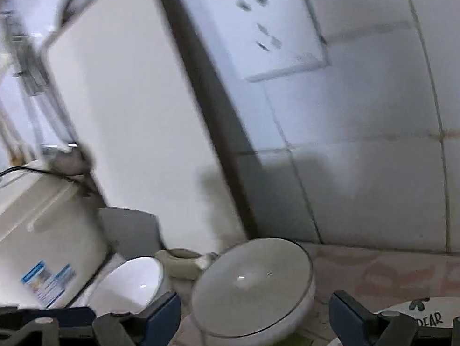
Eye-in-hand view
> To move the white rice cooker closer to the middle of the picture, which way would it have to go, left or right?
right
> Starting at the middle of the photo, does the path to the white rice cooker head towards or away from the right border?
away from
